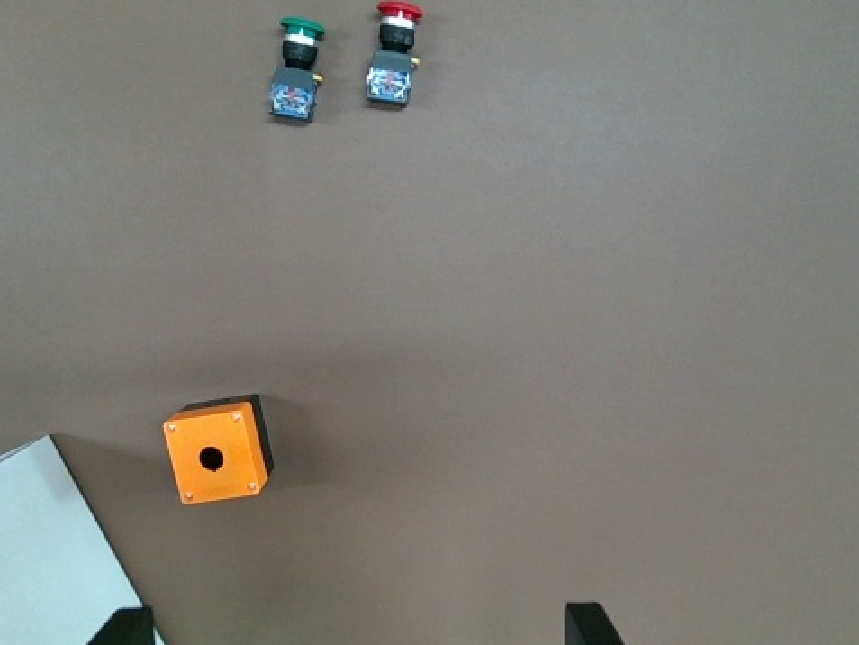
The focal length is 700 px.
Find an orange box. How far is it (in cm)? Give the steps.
Position in the image: (217, 440)
Edge pixels: (172, 458), (268, 441)
Span in the image = √((268 − 172)² + (458 − 441)²) = 97 px
True span ≈ 8.4 cm
Distance from the camera = focal length × true span ÷ span in the image = 700 × 8.4 ÷ 97 = 60.6 cm
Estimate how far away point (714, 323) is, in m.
0.633
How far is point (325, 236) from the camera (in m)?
0.628
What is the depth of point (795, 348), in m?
0.636
